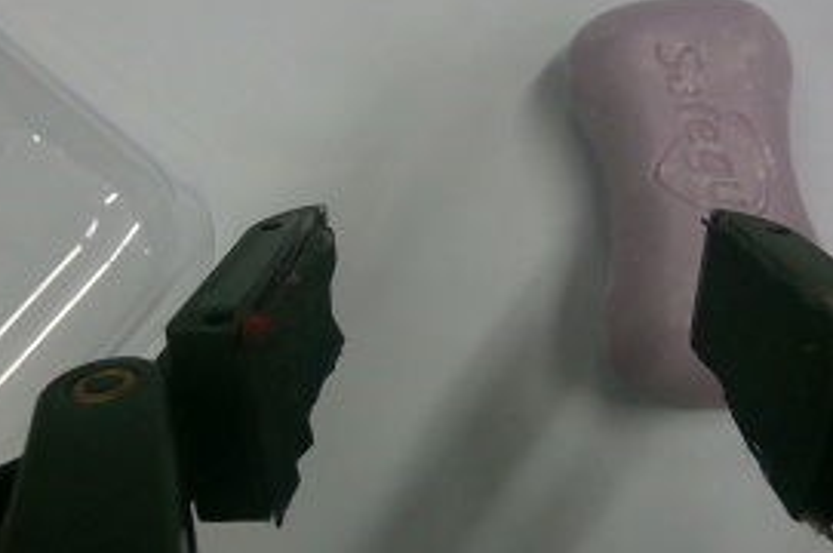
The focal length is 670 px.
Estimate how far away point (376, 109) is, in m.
0.18
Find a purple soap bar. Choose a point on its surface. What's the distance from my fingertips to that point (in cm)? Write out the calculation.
Where the fingertips would meet: at (512, 281), depth ≈ 11.4 cm
Purple soap bar: at (677, 59), depth ≈ 14.2 cm
Forward = object depth - fingertip depth = 14.2 - 11.4 = 2.8 cm
Right of the fingertips ≈ 3.8 cm
Down from the fingertips ≈ -4.5 cm
Straight-line distance = √(forward² + right² + down²) = √(2.8² + 3.8² + (-4.5)²) = 6.5 cm
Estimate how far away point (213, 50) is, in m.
0.19
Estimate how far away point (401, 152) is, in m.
0.17
